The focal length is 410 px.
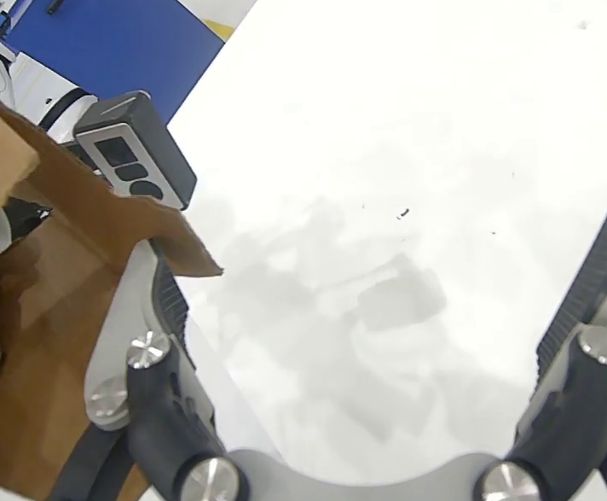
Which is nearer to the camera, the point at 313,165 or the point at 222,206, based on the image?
the point at 313,165

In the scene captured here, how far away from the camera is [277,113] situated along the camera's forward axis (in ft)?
1.613

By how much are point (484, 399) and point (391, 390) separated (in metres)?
0.065

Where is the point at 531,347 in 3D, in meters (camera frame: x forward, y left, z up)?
(0.242, -0.145, -0.061)

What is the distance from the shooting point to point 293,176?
0.433 m

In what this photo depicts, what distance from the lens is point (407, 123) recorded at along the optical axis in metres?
0.362

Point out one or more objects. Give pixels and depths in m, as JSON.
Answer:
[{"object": "bare tabletop", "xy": [477, 41], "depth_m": 0.343}]

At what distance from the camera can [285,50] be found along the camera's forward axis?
0.531 meters

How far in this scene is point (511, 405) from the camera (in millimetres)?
240

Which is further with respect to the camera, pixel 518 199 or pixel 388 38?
pixel 388 38

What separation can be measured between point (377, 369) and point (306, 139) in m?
0.255

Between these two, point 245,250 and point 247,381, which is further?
point 245,250

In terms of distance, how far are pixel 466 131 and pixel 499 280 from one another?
131mm

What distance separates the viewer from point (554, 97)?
0.281 m

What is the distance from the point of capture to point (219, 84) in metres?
0.608

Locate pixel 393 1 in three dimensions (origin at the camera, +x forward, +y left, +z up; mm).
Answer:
(433, -107, 286)

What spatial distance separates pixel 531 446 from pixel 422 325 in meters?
0.236

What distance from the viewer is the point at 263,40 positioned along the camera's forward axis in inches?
22.69
